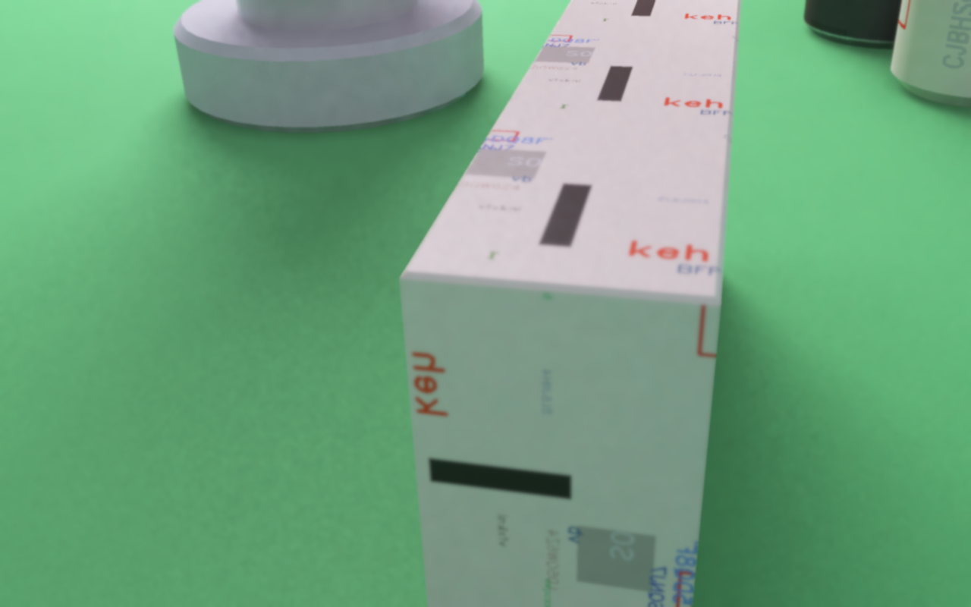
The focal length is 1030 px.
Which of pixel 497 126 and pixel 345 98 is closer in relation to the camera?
pixel 497 126

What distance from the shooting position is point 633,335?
0.415ft

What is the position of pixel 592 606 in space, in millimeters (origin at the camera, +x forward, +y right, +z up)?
(151, 16, -45)

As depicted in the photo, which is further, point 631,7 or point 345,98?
point 345,98

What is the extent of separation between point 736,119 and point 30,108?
0.307m

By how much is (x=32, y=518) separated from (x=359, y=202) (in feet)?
0.550

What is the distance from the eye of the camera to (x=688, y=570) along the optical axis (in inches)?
5.65

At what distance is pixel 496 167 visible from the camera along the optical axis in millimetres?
158

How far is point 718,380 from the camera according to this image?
0.845 ft

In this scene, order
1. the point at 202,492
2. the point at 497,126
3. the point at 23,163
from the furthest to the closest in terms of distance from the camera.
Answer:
the point at 23,163, the point at 202,492, the point at 497,126

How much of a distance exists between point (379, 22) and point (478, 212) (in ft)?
1.005

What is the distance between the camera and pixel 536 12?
0.568m

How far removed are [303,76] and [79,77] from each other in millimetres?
154

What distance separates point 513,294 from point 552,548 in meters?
0.042

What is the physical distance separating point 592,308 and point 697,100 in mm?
71

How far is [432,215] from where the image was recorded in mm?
346

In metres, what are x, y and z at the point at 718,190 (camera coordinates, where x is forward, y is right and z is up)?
(0.148, 0.034, 0.016)

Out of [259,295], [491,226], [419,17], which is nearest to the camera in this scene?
[491,226]

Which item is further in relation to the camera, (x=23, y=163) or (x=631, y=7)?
(x=23, y=163)

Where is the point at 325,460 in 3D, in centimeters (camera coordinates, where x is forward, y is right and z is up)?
(23.5, -3.7, -3.6)

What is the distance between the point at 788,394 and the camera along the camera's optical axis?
251 millimetres

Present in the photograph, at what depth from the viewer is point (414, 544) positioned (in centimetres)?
21.1

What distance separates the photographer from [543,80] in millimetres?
194
